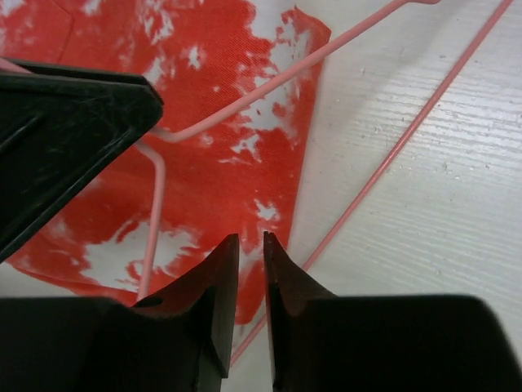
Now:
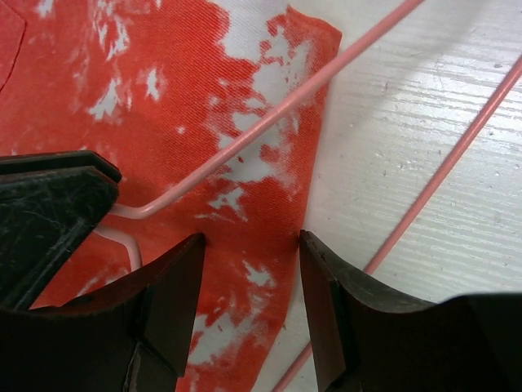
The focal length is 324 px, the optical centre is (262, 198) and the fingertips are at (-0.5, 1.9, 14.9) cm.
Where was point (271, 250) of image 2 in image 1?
[277, 188]
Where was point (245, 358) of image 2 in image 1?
[254, 281]
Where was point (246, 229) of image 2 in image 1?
[259, 169]
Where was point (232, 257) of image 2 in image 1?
[246, 195]
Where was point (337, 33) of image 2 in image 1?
[327, 29]
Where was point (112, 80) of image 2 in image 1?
[157, 58]
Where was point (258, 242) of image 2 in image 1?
[267, 180]
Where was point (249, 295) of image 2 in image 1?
[258, 229]
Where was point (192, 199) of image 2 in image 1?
[219, 145]
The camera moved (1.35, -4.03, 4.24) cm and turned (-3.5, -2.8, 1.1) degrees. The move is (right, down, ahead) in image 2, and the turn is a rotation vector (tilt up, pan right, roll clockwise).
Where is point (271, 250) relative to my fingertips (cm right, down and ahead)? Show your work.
Match in image 1: (277, 188)
Lens distortion: small
With the camera's turn undone = (277, 188) rotated by (3.5, 2.8, -1.1) degrees = (293, 168)
Parallax in y = 168 − 250 = -82 px
Pixels from centre = 168 − 198 = -30 px
Depth = (focal length × move down − pixels from centre × move ahead) ÷ parallax = (324 × (-4.03) − (-30) × 4.24) ÷ (-82) = (-1305.72 − (-127.2)) ÷ (-82) = -1178.52 ÷ (-82) = 14.4 cm
Right of the camera = (x − centre x) × depth ÷ focal length = (271 − 262) × 14.4 ÷ 324 = 0.4 cm
Down from the camera = (y − centre y) × depth ÷ focal length = (250 − 198) × 14.4 ÷ 324 = 2.3 cm
Offset = (right, down, depth) − fingertips = (0.4, 2.3, 14.4) − (-0.5, 1.9, 14.9) = (0.9, 0.4, -0.5) cm
Between the fingers? yes
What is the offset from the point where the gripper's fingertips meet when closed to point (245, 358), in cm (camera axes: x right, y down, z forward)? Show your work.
Match in image 1: (254, 281)
Lens distortion: small
With the camera's turn undone = (254, 281) rotated by (3.5, 2.8, -1.1) degrees = (271, 260)
Parallax in y = 260 − 358 = -98 px
Pixels from centre = 260 − 198 = 62 px
Depth = (focal length × move down − pixels from centre × move ahead) ÷ parallax = (324 × (-4.03) − 62 × 4.24) ÷ (-98) = (-1305.72 − 262.88) ÷ (-98) = -1568.6 ÷ (-98) = 16.0 cm
Right of the camera = (x − centre x) × depth ÷ focal length = (245 − 262) × 16.0 ÷ 324 = -0.8 cm
Down from the camera = (y − centre y) × depth ÷ focal length = (358 − 198) × 16.0 ÷ 324 = 7.9 cm
Offset = (right, down, depth) − fingertips = (-0.8, 7.9, 16.0) − (-0.5, 1.9, 14.9) = (-0.3, 6.0, 1.1) cm
Between the fingers? no
